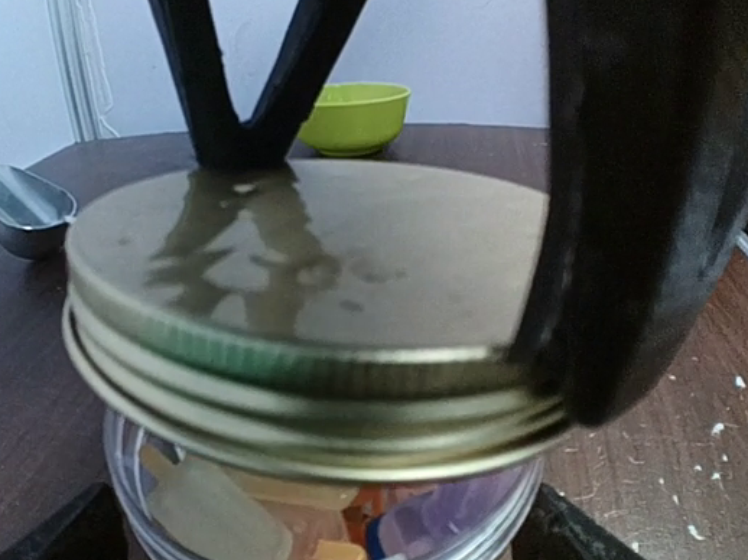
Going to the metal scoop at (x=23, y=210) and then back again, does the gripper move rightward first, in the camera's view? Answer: no
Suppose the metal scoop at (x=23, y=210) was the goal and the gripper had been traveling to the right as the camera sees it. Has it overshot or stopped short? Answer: overshot
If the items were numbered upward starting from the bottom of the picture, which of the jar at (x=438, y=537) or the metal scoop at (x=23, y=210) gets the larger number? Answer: the metal scoop
